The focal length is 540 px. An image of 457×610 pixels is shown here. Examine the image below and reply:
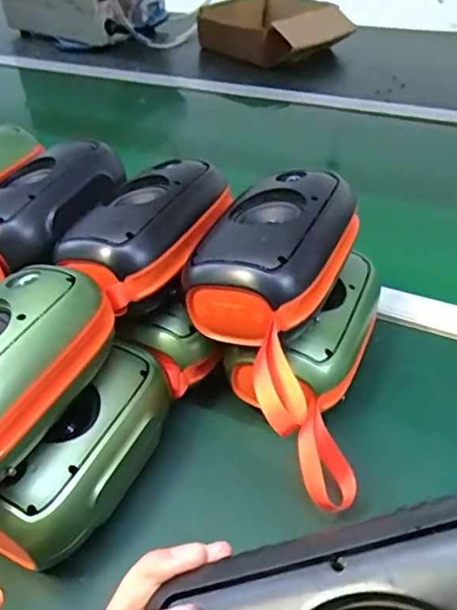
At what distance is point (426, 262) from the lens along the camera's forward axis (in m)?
1.25

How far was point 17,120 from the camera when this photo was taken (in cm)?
132.3

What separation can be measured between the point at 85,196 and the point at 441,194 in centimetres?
91.4

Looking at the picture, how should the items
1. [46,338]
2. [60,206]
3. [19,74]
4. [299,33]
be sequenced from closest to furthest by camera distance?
1. [46,338]
2. [60,206]
3. [299,33]
4. [19,74]

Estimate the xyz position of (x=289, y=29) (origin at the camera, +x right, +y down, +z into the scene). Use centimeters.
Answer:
(9.6, -45.7, 94.6)

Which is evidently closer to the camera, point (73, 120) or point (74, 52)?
point (74, 52)

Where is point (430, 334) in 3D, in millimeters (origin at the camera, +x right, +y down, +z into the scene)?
(170, 26, 484)

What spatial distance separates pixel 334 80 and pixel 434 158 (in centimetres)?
24.6

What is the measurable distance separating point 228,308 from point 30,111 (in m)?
1.17

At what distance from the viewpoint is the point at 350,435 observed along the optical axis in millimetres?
398

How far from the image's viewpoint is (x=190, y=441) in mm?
397

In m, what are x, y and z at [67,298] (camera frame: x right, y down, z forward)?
(-0.099, -0.004, 0.322)

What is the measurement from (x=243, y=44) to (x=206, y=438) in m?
0.94

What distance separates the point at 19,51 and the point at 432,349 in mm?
1097

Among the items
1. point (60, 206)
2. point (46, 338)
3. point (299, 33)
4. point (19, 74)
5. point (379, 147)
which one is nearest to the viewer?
point (46, 338)

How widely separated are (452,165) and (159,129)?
625 millimetres

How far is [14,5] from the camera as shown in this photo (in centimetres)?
113.8

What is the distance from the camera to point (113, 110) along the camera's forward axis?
4.131 feet

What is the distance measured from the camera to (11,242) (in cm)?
40.6

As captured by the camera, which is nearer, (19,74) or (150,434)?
(150,434)

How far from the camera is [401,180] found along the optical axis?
1.14 m

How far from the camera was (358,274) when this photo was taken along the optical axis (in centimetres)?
44.7
